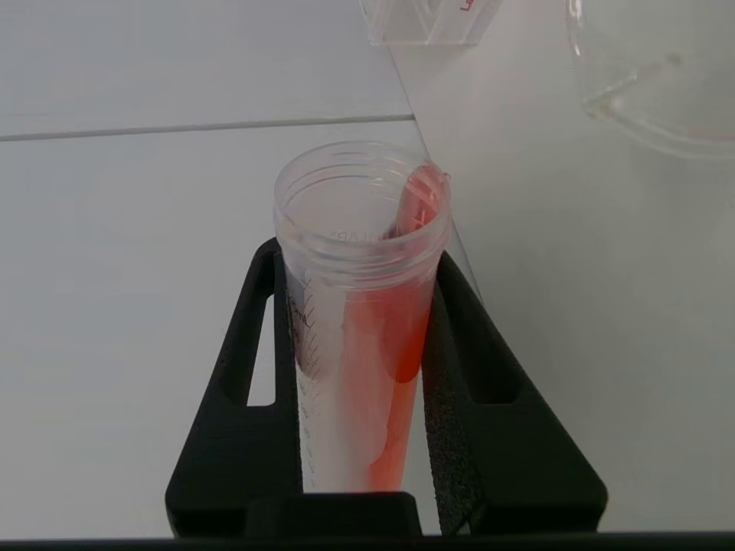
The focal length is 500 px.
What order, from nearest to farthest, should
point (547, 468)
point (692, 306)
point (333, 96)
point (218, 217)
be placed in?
point (547, 468), point (692, 306), point (218, 217), point (333, 96)

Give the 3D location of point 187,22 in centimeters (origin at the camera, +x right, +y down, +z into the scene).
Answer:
(-14.7, -20.8, 38.8)

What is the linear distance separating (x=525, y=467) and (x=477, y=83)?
1.045ft

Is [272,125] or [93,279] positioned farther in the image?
[272,125]

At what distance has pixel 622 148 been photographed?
25.0 centimetres

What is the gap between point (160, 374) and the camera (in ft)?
0.913

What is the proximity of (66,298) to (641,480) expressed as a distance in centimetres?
33.4

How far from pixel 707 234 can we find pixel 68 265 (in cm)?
33.0

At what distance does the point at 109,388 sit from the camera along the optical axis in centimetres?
26.8

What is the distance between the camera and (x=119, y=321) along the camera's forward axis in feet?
0.927

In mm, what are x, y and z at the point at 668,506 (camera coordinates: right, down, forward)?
(145, 112, 256)

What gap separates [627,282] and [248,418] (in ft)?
0.780

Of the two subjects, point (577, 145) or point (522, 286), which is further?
point (522, 286)

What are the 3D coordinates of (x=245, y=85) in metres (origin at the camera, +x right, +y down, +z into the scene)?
(-0.096, -0.149, 0.377)

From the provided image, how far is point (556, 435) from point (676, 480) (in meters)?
0.224

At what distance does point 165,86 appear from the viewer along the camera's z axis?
1.166 ft

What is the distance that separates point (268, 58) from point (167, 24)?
3.40 inches

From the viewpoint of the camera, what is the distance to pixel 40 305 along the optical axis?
271 mm

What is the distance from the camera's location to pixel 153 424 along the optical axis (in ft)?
0.879

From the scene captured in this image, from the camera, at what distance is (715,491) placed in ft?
0.763

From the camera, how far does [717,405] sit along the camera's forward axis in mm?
226

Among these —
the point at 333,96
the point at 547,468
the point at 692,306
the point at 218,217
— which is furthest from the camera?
the point at 333,96
